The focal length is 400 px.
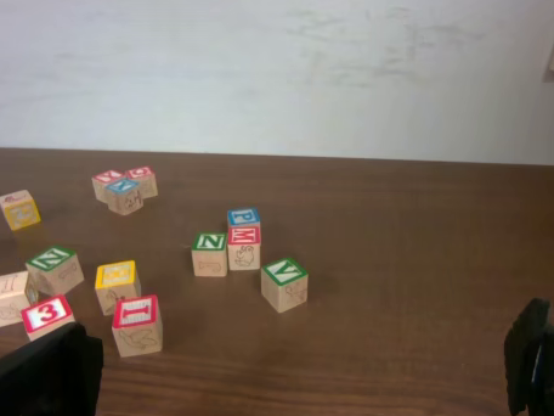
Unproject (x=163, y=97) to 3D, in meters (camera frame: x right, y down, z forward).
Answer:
(-0.171, -0.166, 0.593)

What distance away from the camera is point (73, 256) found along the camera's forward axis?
356 mm

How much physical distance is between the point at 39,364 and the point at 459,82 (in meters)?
0.602

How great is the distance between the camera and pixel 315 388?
27.4cm

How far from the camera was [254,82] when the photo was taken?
572mm

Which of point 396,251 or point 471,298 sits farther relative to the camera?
point 396,251

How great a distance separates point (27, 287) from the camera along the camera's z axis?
0.321 m

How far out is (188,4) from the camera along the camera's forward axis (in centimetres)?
52.7

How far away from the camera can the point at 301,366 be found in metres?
0.289

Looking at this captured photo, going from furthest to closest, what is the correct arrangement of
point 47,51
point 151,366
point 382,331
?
point 47,51 → point 382,331 → point 151,366

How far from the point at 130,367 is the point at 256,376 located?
93 mm

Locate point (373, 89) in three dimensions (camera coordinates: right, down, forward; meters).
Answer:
(0.140, -0.171, 0.565)

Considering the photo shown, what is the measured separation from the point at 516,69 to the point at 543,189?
169mm

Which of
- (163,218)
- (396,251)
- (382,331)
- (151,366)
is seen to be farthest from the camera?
(163,218)

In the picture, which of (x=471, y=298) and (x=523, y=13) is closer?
(x=471, y=298)

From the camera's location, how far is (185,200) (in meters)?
0.504

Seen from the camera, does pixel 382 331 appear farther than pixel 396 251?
No

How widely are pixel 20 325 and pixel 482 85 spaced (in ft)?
2.013

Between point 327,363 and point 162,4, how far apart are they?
0.496 m

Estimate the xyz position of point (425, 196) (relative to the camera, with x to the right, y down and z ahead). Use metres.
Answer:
(0.194, -0.015, 0.511)

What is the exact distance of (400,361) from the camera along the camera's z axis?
0.293 meters

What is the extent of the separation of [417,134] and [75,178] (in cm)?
50.2

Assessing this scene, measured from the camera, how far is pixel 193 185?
53.7cm
